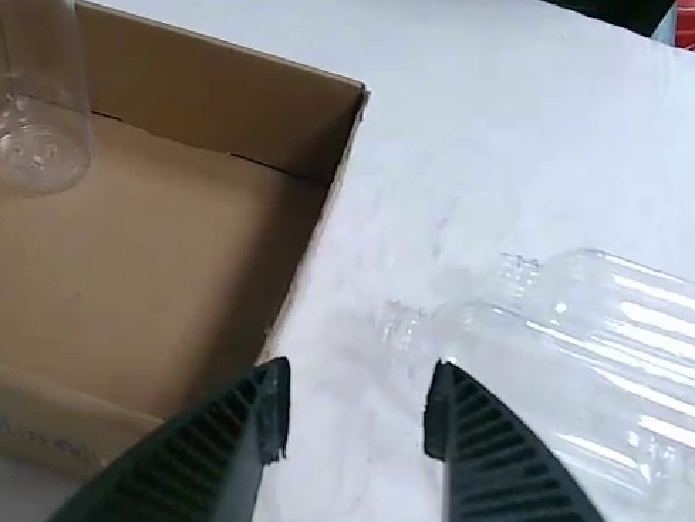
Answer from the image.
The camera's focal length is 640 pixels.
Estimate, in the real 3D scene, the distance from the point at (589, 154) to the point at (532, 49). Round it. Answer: 10 centimeters.
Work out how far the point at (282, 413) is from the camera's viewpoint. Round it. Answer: 13 centimeters.
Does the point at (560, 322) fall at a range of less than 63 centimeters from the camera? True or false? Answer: True.
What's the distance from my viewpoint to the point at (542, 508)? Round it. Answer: 9 centimeters.
